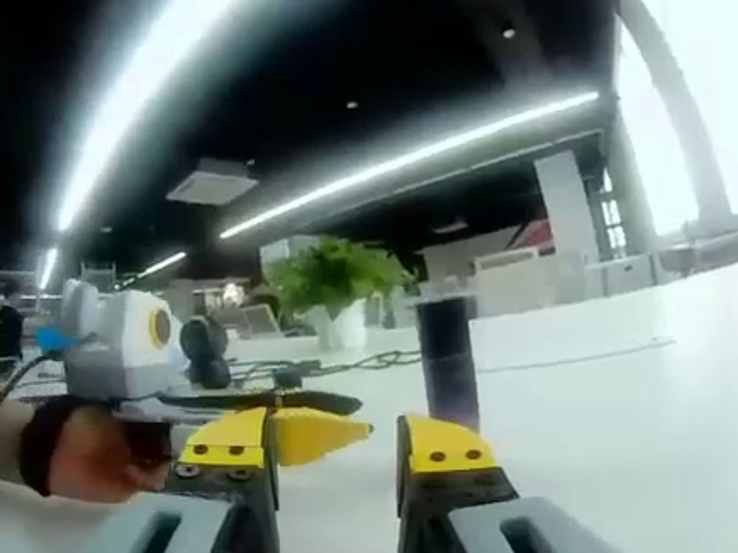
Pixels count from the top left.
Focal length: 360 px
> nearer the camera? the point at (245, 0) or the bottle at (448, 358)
the bottle at (448, 358)
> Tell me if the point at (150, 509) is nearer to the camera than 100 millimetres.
yes
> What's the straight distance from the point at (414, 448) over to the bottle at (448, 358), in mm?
approx. 136 millimetres
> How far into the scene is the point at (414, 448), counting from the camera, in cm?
approx. 8.8 centimetres
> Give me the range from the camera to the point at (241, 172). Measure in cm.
approx. 371.3 centimetres
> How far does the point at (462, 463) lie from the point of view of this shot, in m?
approx. 0.079 metres
